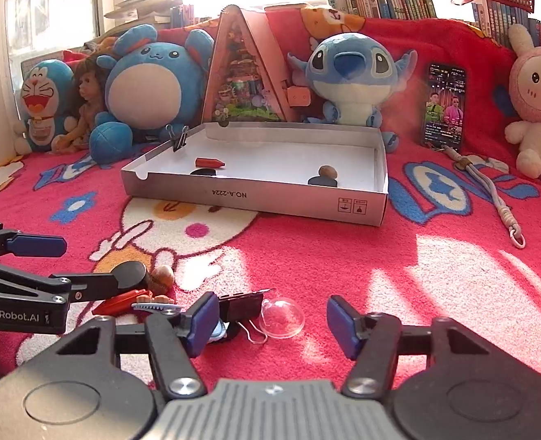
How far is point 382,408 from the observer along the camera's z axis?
0.047m

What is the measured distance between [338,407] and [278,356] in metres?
0.126

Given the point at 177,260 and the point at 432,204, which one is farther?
the point at 432,204

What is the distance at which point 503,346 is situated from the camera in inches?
5.61

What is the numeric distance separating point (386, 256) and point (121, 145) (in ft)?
1.416

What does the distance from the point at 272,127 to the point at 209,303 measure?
0.408 meters

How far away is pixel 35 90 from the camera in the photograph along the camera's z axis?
1.687ft

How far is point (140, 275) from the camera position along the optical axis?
21.2cm

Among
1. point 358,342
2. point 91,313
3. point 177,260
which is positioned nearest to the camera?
point 358,342

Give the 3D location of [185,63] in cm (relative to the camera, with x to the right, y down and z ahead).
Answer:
(-15.4, -28.3, 48.6)

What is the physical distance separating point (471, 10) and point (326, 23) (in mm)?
288

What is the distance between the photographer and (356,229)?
10.59 inches

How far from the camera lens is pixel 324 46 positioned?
410 millimetres

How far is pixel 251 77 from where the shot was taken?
475mm

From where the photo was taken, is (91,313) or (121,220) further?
(121,220)

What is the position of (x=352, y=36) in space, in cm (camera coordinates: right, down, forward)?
(12.4, -28.0, 39.3)

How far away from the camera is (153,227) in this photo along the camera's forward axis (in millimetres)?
284

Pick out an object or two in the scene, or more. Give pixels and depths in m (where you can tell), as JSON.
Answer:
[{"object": "grey lanyard", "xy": [496, 194], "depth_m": 0.287}, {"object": "binder clip", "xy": [240, 308], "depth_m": 0.178}, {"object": "clear dome", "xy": [282, 317]}]
